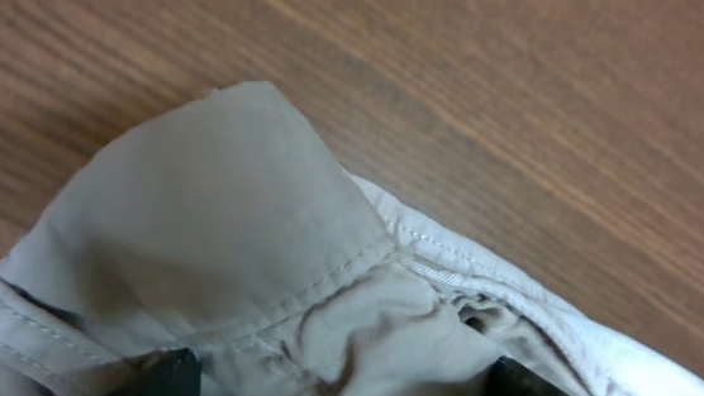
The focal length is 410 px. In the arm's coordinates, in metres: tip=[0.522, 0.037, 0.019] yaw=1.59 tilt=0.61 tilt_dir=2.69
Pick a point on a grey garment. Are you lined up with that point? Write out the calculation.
Grey garment: pixel (210, 246)
Going straight down, the gripper lands at: (330, 363)
Gap right in the picture ≈ -0.029 m
Gap up in the picture ≈ 0.030 m
Picture right, in the arm's axes = (cos(yaw), sin(yaw)) = (cos(1.59), sin(1.59)) = (-0.019, 1.000)
Picture up, in the arm's axes = (-sin(yaw), cos(yaw)) = (-1.000, -0.019)
Move = gap right * picture right + gap up * picture up = -0.029 * (-0.019, 1.000) + 0.030 * (-1.000, -0.019) = (-0.029, -0.030) m
New position = tip + move = (0.522, 0.037) + (-0.029, -0.030) = (0.493, 0.007) m
Distance to move = sqrt((-0.029)^2 + (-0.030)^2) = 0.042 m
Lined up (within 0.02 m)? 0.042 >= 0.02, so no
